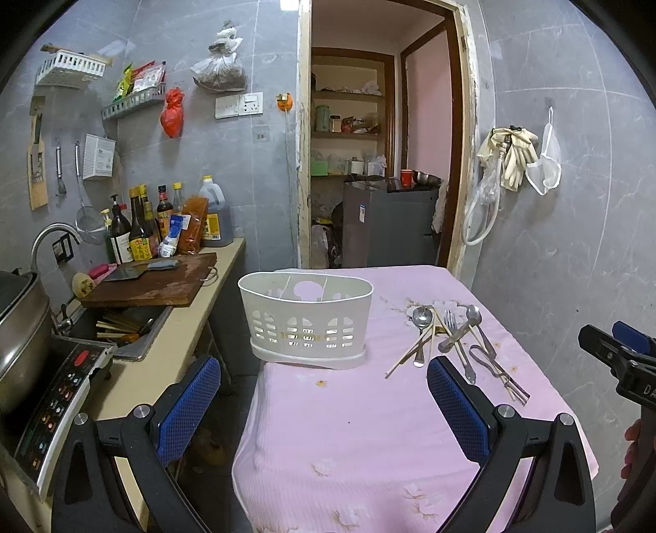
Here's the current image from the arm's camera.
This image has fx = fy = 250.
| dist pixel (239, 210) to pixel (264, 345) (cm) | 65 |
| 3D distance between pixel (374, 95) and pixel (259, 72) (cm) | 153 |
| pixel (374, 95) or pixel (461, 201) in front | pixel (461, 201) |
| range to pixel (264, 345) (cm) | 37 |
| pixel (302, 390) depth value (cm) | 33 |
